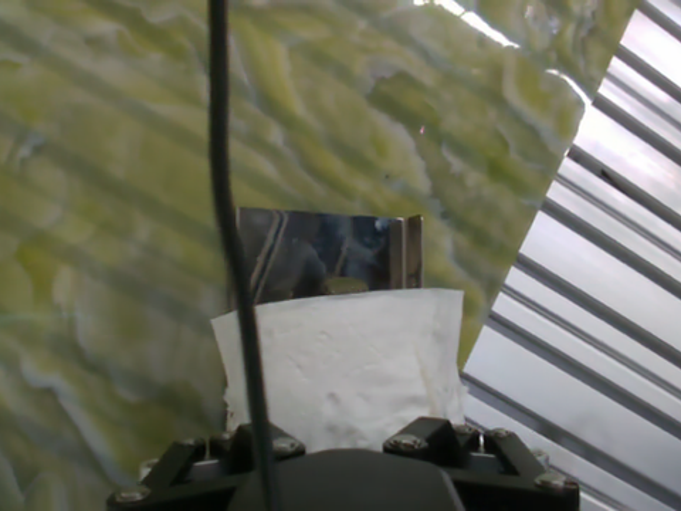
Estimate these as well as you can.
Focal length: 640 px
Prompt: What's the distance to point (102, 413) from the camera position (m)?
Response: Around 0.314 meters.

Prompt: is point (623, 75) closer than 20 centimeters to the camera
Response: No.

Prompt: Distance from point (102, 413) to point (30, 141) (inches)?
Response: Around 5.4 inches.

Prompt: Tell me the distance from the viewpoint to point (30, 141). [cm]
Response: Around 31.7 centimeters.

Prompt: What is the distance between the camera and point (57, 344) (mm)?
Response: Around 311 millimeters.

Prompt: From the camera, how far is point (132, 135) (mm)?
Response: Around 330 millimeters.

